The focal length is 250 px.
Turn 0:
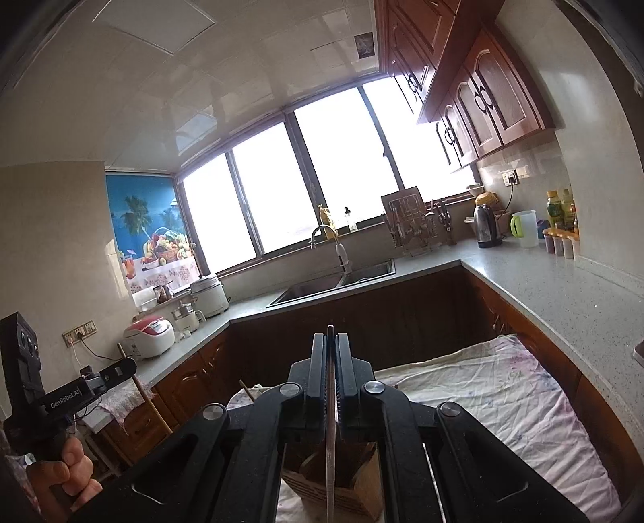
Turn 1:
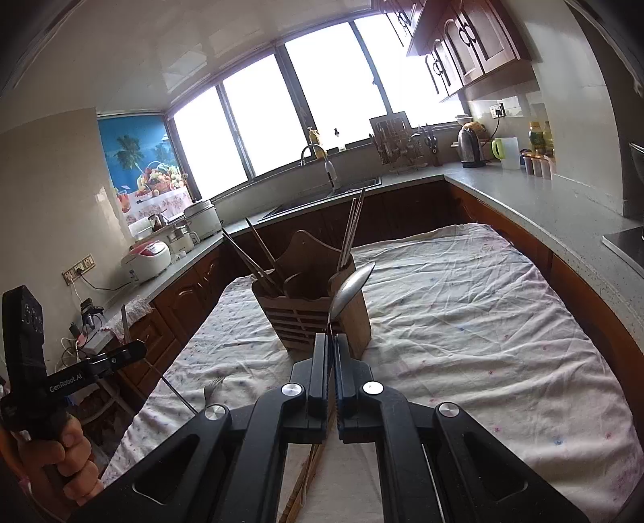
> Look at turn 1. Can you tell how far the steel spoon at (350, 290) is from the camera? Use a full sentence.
The steel spoon at (350, 290) is at a depth of 0.13 m.
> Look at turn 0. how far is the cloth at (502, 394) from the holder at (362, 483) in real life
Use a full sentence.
As the crow flies, the holder at (362, 483) to the cloth at (502, 394) is 0.33 m.
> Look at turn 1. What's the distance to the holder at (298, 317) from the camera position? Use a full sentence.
Along the camera's viewing axis, the holder at (298, 317) is 0.35 m out.
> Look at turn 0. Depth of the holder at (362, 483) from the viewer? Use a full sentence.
The range from the camera to the holder at (362, 483) is 0.20 m.
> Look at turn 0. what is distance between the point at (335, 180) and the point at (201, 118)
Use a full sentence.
The point at (335, 180) and the point at (201, 118) sit about 1.23 m from each other.
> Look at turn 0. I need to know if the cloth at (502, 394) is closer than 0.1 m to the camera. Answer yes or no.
no
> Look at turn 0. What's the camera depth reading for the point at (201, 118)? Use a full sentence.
The depth of the point at (201, 118) is 1.46 m.
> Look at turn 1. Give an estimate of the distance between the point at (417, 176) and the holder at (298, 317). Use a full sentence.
Going straight from the point at (417, 176) to the holder at (298, 317) covers 1.20 m.
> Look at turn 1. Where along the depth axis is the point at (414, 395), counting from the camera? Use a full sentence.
The estimated depth of the point at (414, 395) from the camera is 0.26 m.
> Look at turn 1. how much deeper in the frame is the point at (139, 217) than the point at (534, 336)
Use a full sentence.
Relative to the point at (534, 336), the point at (139, 217) is further back by 1.30 m.
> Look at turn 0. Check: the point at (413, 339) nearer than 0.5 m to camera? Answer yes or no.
no
